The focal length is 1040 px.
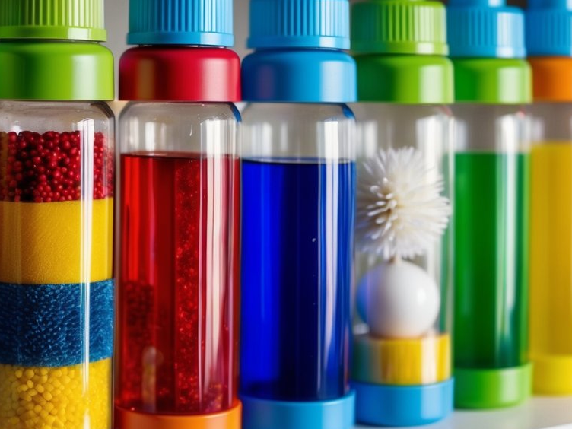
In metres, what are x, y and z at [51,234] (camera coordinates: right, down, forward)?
(-0.13, 0.01, 0.56)

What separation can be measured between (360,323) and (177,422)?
16 centimetres

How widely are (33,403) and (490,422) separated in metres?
0.30

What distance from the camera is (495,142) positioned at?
2.38ft

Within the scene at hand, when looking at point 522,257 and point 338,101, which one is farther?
point 522,257

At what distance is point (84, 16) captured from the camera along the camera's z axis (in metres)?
0.55

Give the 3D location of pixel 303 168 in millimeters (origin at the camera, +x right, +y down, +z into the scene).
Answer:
(11, -28, 640)

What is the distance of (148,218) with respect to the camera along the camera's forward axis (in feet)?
1.98

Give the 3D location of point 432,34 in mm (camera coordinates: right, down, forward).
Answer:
(94, -116, 665)

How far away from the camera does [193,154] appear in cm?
60

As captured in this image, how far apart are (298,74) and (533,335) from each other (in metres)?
0.30

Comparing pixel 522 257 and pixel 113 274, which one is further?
pixel 522 257

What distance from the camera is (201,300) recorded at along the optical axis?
606 mm

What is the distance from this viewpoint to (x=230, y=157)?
2.03ft

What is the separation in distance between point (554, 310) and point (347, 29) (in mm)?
284

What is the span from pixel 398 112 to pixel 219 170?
0.15 metres

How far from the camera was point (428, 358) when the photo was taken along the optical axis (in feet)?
2.24

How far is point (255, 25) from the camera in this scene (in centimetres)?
63

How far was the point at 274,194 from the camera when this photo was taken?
0.64 m

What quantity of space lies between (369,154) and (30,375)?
0.87 ft
